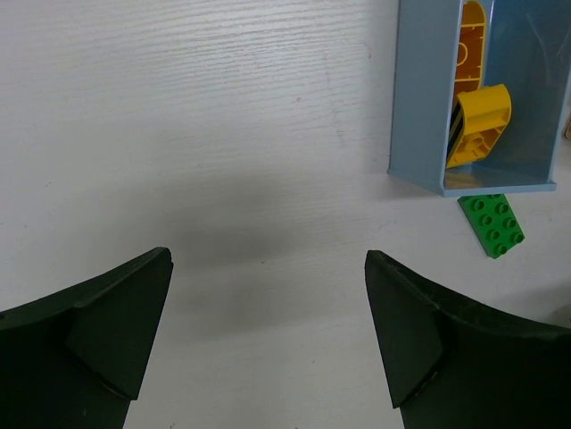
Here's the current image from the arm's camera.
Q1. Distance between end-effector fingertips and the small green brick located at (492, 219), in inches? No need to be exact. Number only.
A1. 9

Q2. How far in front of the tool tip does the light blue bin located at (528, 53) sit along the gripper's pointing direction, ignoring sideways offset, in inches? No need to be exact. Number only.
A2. 5

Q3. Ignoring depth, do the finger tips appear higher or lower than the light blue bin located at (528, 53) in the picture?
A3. Lower

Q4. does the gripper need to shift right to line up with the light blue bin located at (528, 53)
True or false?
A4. True

